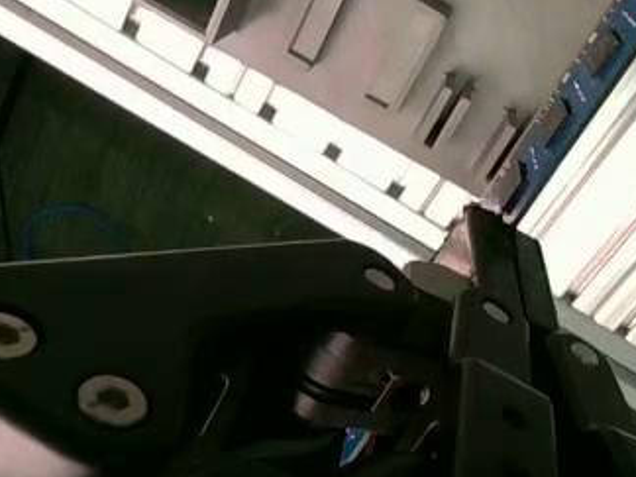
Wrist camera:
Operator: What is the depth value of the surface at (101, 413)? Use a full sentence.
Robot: Looking through the camera, the surface at (101, 413) is about 0.08 m away.
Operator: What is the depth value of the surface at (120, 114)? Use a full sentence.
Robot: Looking through the camera, the surface at (120, 114) is about 1.33 m away.
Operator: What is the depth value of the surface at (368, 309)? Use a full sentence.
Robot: Looking through the camera, the surface at (368, 309) is about 0.11 m away.
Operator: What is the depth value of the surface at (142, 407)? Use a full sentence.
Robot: Looking through the camera, the surface at (142, 407) is about 0.08 m away.
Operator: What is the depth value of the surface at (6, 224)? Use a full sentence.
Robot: Looking through the camera, the surface at (6, 224) is about 1.48 m away.
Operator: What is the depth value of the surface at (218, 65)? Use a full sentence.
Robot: Looking through the camera, the surface at (218, 65) is about 0.43 m away.
